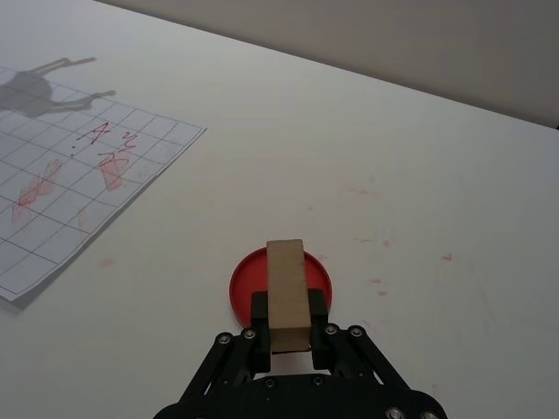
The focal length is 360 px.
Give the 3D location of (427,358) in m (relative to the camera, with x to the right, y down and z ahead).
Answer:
(0.091, 0.091, 0.217)

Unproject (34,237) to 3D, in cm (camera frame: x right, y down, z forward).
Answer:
(-18.5, 2.1, 26.9)

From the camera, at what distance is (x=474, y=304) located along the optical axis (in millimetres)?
241

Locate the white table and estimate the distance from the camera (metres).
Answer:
(425,163), 0.328 metres

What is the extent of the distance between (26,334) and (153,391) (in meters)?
0.091

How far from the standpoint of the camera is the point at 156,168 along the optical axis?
314mm

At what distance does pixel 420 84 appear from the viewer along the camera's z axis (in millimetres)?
411

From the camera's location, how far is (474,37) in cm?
35.6

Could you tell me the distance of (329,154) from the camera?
332 mm

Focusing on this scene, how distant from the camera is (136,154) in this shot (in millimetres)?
325

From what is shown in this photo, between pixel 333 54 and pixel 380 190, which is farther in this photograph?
pixel 333 54

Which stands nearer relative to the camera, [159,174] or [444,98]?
[159,174]

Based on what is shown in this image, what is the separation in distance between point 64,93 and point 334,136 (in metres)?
0.293

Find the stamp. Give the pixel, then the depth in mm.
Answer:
(287, 295), 161 mm

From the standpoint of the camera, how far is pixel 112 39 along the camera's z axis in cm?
46.0

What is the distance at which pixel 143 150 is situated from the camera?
0.329 metres

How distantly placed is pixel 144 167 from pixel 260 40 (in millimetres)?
256

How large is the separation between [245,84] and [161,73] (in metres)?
0.101

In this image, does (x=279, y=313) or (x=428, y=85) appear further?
(x=428, y=85)
